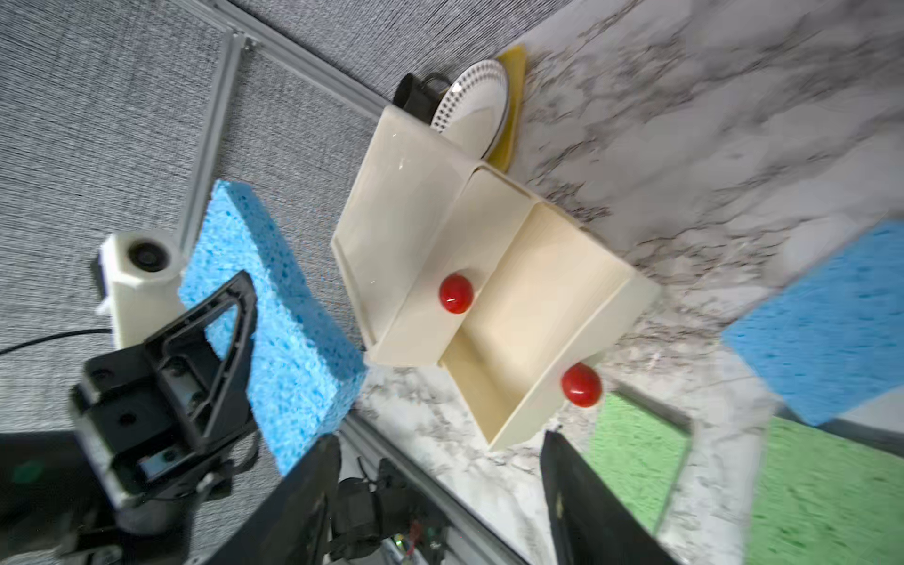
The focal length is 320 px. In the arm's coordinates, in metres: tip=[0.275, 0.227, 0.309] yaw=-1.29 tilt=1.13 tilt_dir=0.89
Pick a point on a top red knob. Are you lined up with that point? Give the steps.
Top red knob: pixel (456, 291)
Spot straight below the gripper: (707, 425)
Gap right in the image ≈ -0.100 m
Gap up in the image ≈ 0.094 m
Image right, in the arm's axes = (cos(yaw), sin(yaw)) = (cos(-1.29), sin(-1.29)) = (0.277, -0.961)
Image up, in the arm's axes = (-sin(yaw), cos(yaw)) = (0.961, 0.277)
Move = gap right × image right + gap up × image up = -0.100 × (0.277, -0.961) + 0.094 × (0.961, 0.277) = (0.063, 0.122) m
New position = tip + move = (0.275, 0.227) + (0.063, 0.122) = (0.338, 0.349) m
Distance to move = √(0.063² + 0.122²) = 0.137 m
Lined up (within 0.02 m)? 0.137 ≥ 0.02, so no
